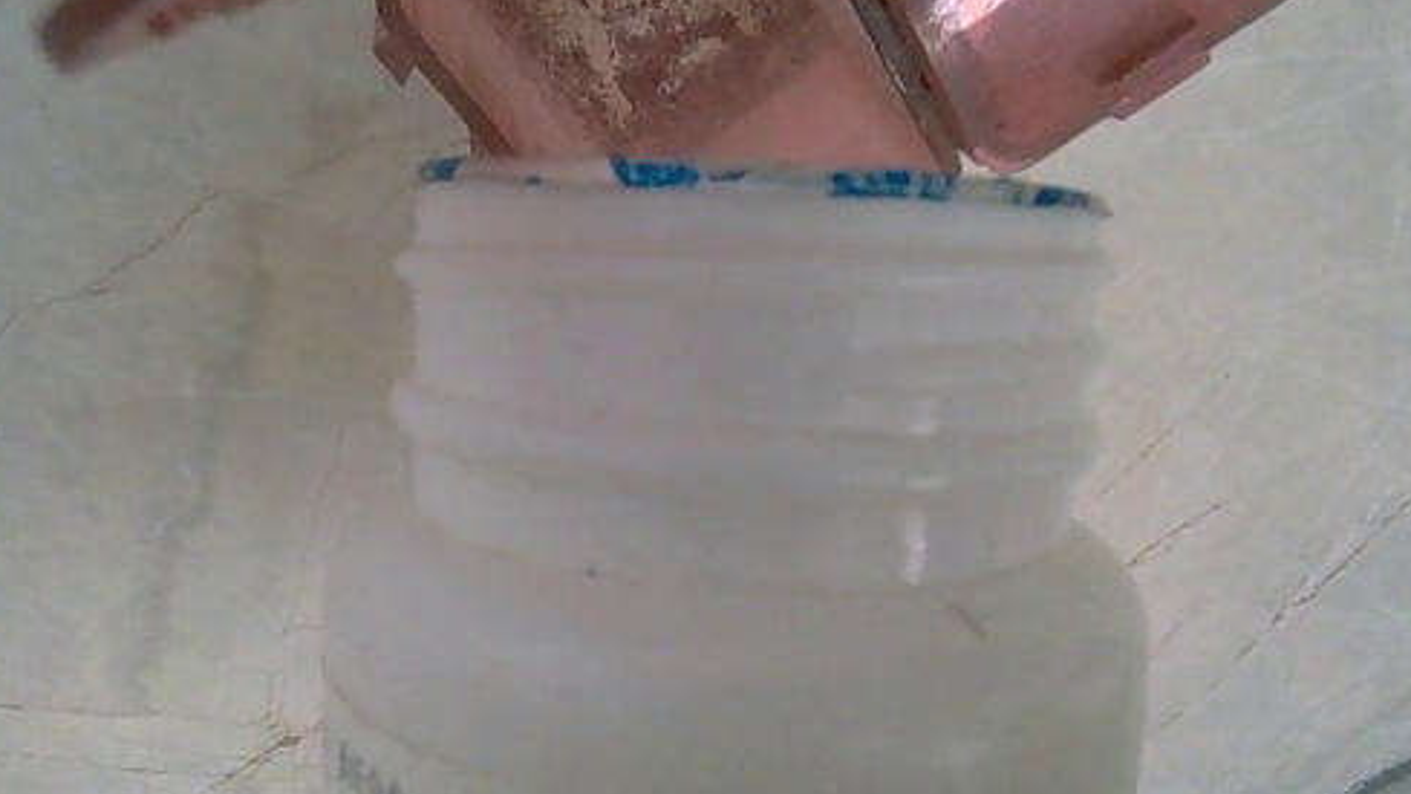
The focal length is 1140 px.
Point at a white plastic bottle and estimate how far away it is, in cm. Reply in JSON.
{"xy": [740, 662], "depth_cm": 5.6}
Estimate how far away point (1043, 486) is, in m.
0.064
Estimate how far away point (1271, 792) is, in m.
0.196
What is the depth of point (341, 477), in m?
0.115
